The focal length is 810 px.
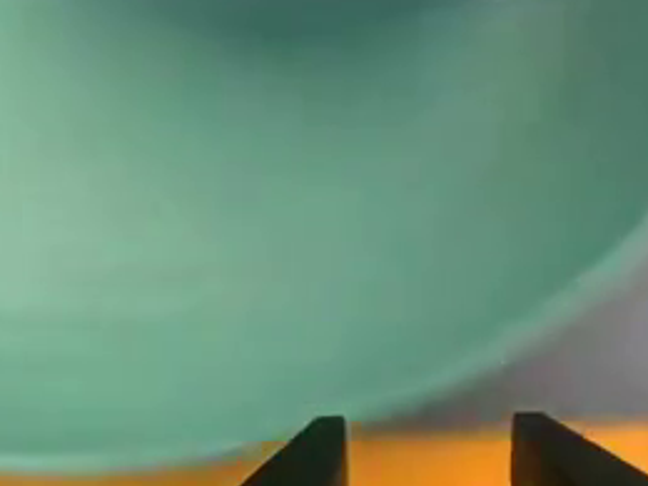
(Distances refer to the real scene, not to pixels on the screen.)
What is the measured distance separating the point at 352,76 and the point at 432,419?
66mm

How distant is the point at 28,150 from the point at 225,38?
0.04m

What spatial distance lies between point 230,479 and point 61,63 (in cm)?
8.1

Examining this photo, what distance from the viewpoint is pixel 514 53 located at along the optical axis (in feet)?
0.52

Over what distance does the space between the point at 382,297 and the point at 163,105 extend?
0.05m

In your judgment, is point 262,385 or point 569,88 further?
point 569,88

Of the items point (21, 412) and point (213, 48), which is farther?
point (213, 48)

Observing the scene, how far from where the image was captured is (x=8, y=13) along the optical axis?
0.15 meters

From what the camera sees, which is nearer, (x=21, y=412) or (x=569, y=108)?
(x=21, y=412)

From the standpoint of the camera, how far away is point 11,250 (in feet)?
0.46

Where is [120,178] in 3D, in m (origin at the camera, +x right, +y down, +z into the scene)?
(-0.036, -0.011, 0.146)

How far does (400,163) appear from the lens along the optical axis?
0.15 meters

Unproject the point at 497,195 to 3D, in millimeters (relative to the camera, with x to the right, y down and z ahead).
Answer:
(32, -9, 148)

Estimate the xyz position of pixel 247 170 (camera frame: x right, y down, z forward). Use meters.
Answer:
(-0.014, -0.013, 0.148)

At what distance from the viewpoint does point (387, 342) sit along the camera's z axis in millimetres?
135

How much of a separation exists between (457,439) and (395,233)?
3.8cm

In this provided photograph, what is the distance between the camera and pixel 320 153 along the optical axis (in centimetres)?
15.1

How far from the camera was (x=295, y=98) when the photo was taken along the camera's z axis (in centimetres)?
15.3

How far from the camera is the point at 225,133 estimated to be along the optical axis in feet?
0.49

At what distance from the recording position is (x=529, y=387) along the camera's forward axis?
14.5 cm
